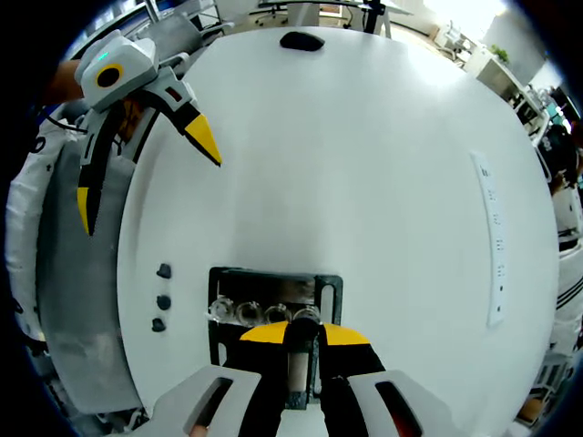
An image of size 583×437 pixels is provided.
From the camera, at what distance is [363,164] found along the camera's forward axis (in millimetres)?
213

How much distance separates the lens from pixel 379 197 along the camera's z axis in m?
0.205

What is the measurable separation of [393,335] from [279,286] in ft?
0.470

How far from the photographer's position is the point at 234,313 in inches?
5.38

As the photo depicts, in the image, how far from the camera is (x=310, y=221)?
0.659ft

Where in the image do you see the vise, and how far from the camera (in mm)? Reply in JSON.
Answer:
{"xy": [219, 285], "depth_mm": 148}

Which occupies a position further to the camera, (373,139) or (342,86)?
(342,86)

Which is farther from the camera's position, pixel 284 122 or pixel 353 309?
pixel 284 122

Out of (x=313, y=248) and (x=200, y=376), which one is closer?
(x=200, y=376)

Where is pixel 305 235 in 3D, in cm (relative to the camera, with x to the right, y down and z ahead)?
(0.5, 0.2, 19.8)

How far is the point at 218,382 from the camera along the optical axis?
0.154 feet

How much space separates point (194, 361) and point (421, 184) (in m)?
0.360

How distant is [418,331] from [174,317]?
29.1cm

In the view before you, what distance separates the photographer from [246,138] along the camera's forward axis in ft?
0.725

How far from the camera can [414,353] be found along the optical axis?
17.1cm

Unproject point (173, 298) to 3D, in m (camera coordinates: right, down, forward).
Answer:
(-0.152, 0.077, 0.186)

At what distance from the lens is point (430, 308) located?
0.181m

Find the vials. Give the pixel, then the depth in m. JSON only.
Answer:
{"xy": [247, 312], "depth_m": 0.136}

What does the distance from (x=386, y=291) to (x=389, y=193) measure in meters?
0.111
